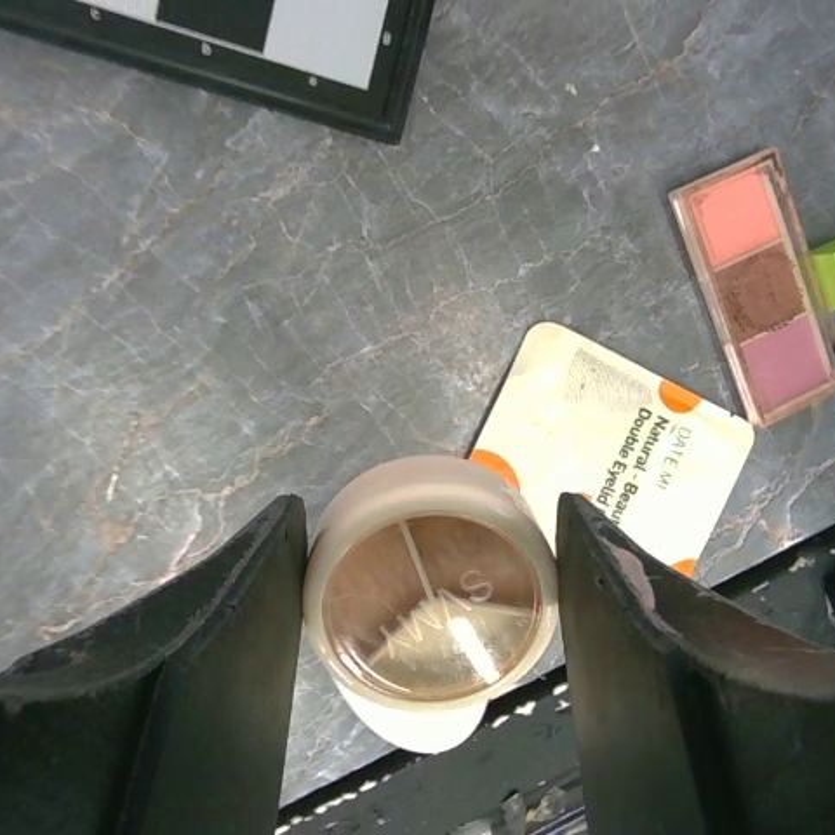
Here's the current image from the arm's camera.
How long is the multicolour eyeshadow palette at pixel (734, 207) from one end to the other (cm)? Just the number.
10.5
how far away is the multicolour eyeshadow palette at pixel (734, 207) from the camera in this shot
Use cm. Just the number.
29.8
